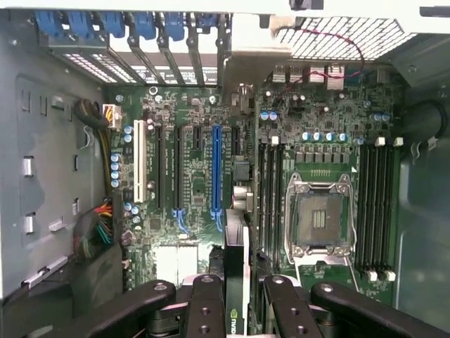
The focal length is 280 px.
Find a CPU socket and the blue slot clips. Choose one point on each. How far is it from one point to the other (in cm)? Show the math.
CPU socket: at (320, 218), depth ~ 31.2 cm
Blue slot clips: at (116, 24), depth ~ 17.7 cm
Gap in the image plane ~ 23.1 cm
Depth gap = 31.2 - 17.7 = 13.5 cm
Distance = sqrt(gap in the image plane**2 + depth gap**2) = sqrt(23.1**2 + 13.5**2) = 26.8 cm
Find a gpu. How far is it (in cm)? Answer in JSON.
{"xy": [235, 260], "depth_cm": 12.6}
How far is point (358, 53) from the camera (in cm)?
24.7
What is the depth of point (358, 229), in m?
0.31
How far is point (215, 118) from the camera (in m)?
0.30
